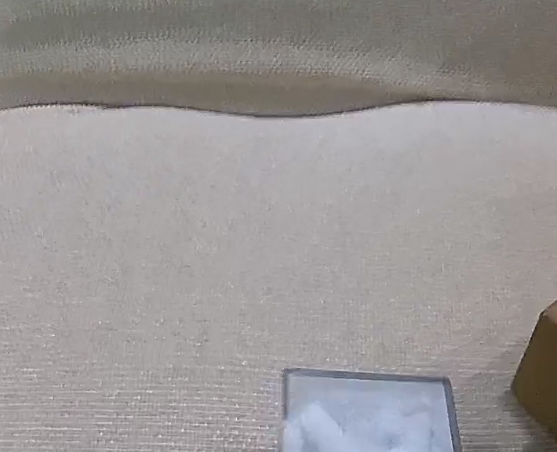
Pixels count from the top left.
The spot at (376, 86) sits 31cm from the camera.
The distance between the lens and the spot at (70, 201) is 26cm.
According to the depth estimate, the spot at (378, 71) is 30cm from the camera.
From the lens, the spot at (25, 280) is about 24cm away.
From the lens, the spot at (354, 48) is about 30cm away.
